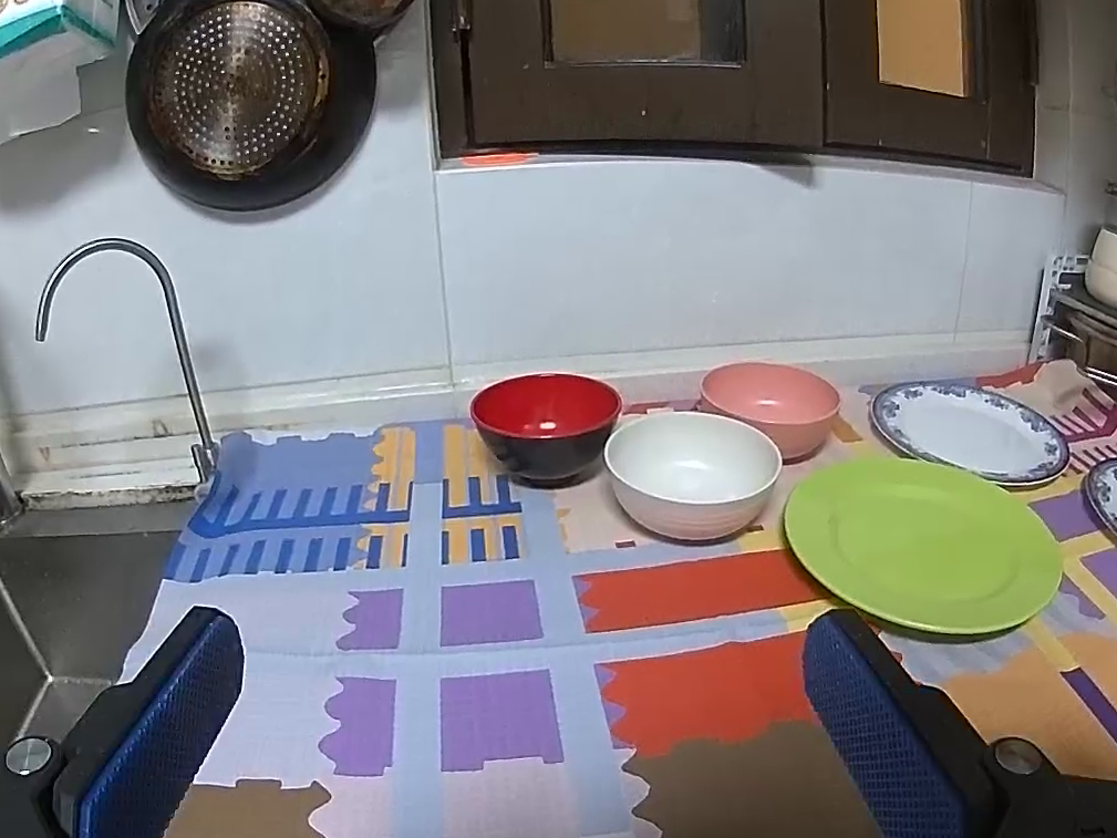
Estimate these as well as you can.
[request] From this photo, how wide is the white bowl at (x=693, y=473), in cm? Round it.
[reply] Around 12cm across.
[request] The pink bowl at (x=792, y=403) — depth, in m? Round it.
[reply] Its depth is about 0.60m.
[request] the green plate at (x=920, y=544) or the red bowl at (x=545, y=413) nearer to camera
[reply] Going with the green plate.
